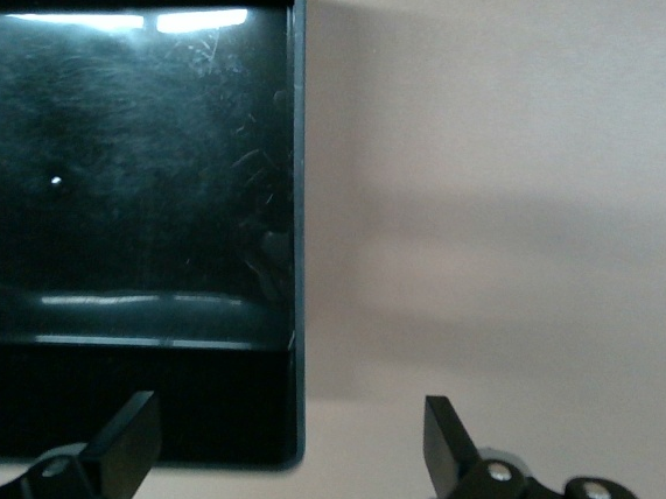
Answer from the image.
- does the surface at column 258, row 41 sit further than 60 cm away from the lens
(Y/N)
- N
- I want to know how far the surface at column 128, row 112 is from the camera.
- Its depth is about 25.6 cm.
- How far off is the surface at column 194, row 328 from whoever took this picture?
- It's roughly 29.8 cm from the lens.
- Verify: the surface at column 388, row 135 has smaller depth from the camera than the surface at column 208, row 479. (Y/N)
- Y
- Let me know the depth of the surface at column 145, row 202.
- It's 27.2 cm away.
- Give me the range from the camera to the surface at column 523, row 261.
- Looks like 28.4 cm.
